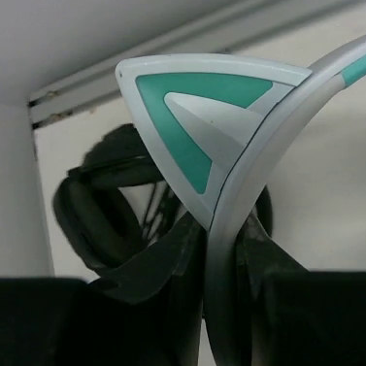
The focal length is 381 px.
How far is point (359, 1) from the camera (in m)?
0.32
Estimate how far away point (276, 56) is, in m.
0.34
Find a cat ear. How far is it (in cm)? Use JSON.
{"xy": [195, 119], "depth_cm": 10.8}
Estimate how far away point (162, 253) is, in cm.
9.6
